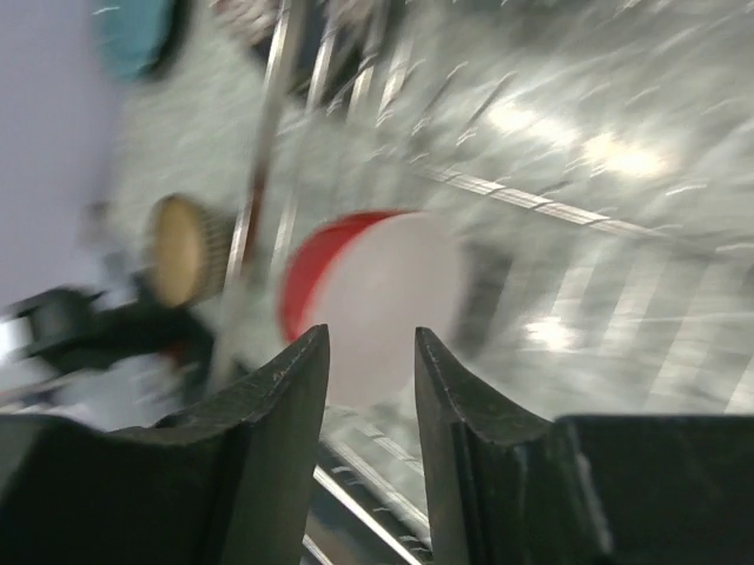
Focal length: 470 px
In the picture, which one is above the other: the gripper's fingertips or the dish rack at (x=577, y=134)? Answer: The dish rack at (x=577, y=134)
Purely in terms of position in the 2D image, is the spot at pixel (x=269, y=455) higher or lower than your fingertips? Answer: Lower
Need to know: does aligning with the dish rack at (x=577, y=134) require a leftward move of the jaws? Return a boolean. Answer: False
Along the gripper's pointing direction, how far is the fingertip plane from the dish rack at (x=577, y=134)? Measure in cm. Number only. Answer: 15.2
